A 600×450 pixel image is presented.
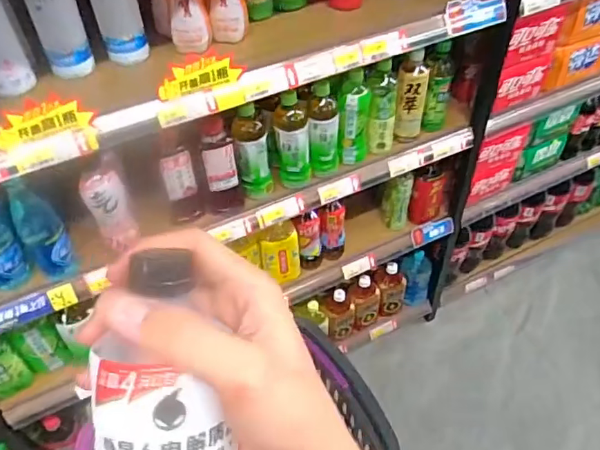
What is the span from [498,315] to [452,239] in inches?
22.40

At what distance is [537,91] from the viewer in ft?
4.058

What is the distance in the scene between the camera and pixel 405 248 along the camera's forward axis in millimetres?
1461

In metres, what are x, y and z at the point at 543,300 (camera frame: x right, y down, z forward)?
(0.883, 0.274, 1.879)

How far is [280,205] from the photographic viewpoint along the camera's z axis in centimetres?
107.2

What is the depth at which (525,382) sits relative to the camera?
64.59 inches

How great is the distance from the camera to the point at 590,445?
1.421 metres

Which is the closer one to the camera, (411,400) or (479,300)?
(411,400)

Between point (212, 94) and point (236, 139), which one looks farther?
point (236, 139)

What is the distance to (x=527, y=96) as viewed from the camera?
1228mm

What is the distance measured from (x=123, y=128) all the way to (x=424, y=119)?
66.9 cm

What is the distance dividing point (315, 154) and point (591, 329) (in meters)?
1.252

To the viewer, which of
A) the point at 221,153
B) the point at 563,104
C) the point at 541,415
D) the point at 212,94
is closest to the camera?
the point at 212,94

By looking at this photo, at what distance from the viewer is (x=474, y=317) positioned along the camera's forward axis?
6.259 feet

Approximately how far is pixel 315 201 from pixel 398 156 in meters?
0.216

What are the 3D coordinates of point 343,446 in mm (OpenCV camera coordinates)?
(20, 103, 240)

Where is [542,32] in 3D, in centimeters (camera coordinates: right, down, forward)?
(52.2, -41.6, 111.6)

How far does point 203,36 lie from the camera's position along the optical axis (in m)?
0.837

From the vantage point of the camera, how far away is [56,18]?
76.0 cm

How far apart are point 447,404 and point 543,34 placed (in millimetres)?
1034

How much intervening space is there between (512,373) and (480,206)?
1.949ft

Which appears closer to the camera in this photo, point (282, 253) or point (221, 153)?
point (221, 153)

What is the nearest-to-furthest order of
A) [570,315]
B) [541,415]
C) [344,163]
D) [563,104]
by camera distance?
[344,163] < [563,104] < [541,415] < [570,315]
